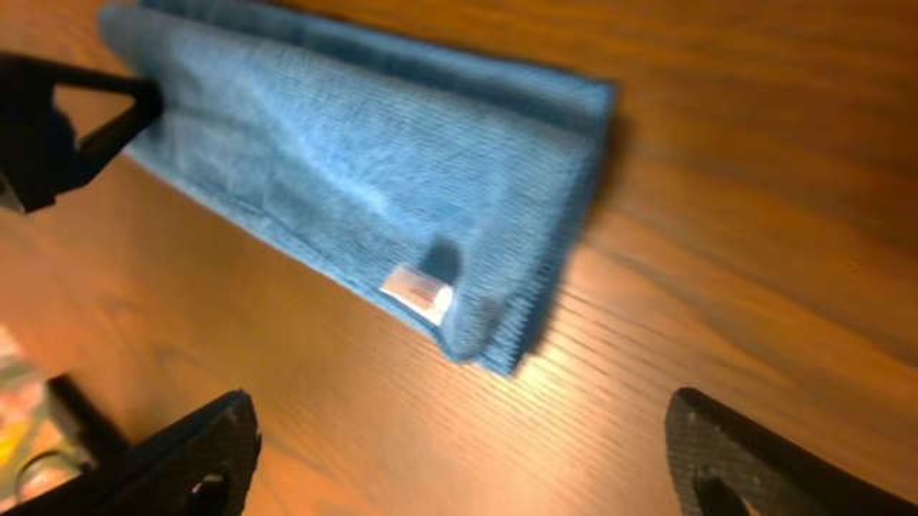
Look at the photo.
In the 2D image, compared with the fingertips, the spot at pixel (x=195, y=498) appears lower.
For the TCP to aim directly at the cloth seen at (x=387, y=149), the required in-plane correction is 2.6 cm to the left and 3.4 cm up.
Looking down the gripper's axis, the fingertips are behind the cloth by 10.7 cm.
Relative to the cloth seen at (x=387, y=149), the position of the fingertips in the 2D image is lower.
